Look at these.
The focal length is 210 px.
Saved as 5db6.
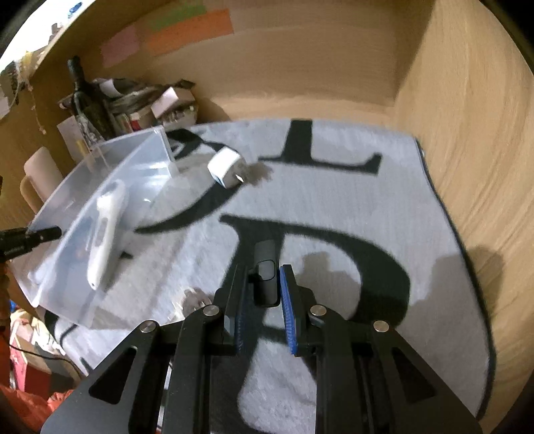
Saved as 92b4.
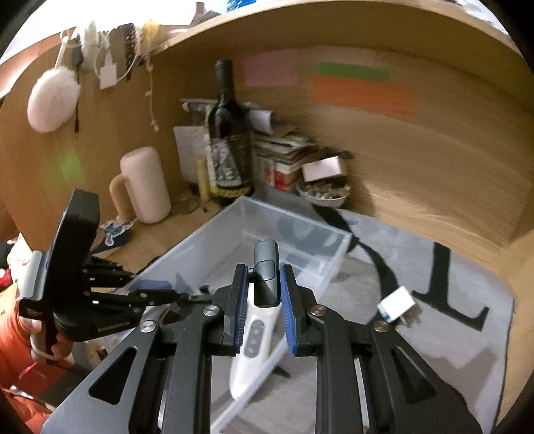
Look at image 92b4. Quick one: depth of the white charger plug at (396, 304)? ~19.0 cm.
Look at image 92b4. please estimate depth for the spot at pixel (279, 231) ~28.8 cm.
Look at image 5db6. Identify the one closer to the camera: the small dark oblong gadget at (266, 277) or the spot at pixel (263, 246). The small dark oblong gadget at (266, 277).
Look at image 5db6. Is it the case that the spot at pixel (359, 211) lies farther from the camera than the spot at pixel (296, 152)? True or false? False.
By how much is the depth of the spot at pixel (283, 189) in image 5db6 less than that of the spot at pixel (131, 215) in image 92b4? 14.3 cm.
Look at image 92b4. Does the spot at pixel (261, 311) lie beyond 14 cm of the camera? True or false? True.
